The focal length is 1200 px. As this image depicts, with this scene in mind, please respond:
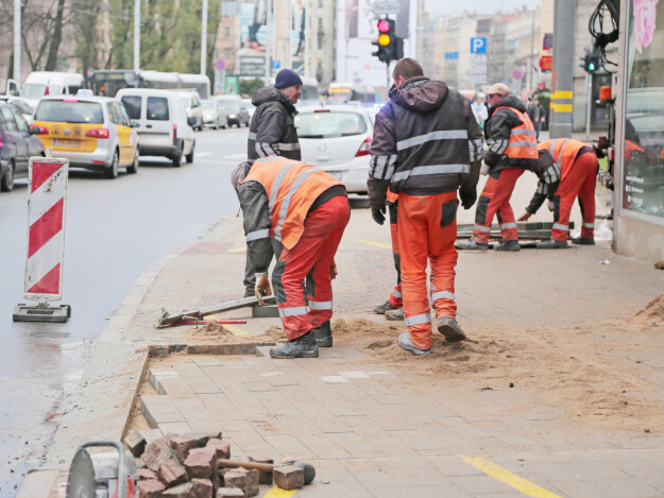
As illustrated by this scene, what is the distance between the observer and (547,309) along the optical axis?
9.86m

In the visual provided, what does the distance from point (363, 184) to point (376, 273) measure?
7.93 metres

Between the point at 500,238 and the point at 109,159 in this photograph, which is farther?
the point at 109,159

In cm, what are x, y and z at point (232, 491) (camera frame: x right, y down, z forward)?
(-40, 96, 477)

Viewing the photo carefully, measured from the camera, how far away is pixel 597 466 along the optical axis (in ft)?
17.0

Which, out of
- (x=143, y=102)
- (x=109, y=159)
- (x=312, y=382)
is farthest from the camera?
(x=143, y=102)

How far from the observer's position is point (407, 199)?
792 cm

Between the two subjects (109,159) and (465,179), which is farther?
(109,159)

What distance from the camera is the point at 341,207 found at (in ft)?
24.8

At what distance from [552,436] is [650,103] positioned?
8.06 m

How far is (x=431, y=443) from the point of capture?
570cm

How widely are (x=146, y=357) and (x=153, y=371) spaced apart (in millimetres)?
362

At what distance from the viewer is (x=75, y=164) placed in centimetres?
2539

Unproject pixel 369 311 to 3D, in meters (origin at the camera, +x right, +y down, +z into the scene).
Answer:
(0.30, 0.51, 9.75)

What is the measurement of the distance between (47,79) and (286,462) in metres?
43.8

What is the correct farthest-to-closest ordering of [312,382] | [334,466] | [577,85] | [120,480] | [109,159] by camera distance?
[577,85]
[109,159]
[312,382]
[334,466]
[120,480]

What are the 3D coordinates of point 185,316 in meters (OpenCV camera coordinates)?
(-1.11, 0.51, 9.07)

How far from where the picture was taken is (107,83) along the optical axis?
179 feet

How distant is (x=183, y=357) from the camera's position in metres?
7.87

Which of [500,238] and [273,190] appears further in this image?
[500,238]

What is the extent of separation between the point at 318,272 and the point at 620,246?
674 cm

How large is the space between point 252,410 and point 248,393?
38 centimetres

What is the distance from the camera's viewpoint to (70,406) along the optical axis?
22.7 feet
